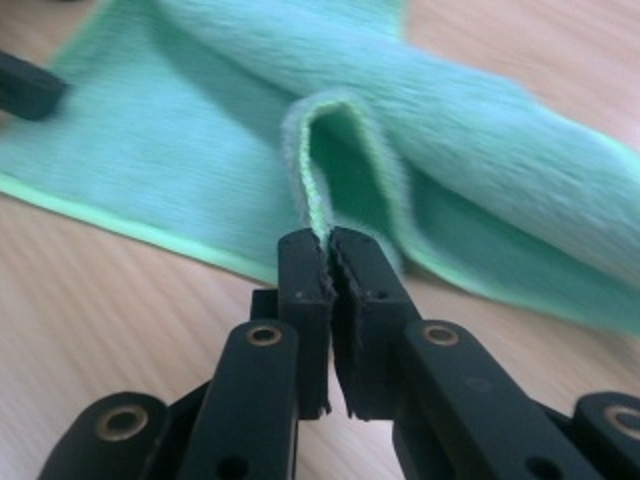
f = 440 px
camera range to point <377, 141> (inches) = 6.2
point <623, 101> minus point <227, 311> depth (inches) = 2.5
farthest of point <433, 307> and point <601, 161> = point <433, 307>
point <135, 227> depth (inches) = 6.3
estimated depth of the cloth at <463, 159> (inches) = 5.8
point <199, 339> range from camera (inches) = 5.6
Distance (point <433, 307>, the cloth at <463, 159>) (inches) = 2.0
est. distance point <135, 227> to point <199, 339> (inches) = 2.0
